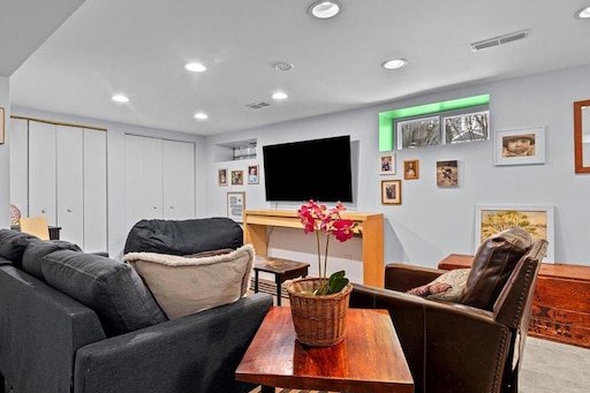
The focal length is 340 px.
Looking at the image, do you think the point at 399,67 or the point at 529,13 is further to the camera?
the point at 399,67

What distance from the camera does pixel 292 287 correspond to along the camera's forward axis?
1311 millimetres

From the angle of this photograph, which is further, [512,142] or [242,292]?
[512,142]

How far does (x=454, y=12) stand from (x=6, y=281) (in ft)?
9.68

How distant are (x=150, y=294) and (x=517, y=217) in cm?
333

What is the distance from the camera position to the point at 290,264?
348 centimetres

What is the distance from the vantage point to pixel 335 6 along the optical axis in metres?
2.02

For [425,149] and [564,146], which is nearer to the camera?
[564,146]

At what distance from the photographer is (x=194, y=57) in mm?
2743

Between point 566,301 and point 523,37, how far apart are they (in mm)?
2011

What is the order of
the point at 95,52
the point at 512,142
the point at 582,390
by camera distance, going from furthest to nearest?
1. the point at 512,142
2. the point at 95,52
3. the point at 582,390

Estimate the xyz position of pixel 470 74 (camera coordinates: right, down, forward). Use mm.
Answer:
(1634, -1138, 3174)

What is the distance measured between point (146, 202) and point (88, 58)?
3303 mm

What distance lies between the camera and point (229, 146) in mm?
6587

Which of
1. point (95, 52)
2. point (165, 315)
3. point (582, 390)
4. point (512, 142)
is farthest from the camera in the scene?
point (512, 142)

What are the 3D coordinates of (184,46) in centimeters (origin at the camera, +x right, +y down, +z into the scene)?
(-83, -112, 255)

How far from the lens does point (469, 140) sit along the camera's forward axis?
360cm

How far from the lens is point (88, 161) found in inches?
198

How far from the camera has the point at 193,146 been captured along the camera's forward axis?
642 cm

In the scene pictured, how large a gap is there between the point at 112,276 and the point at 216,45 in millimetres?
1890

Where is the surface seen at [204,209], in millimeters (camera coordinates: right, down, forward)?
(-1745, 242, 6579)

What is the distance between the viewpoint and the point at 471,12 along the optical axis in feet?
6.86

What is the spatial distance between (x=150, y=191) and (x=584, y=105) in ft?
18.9
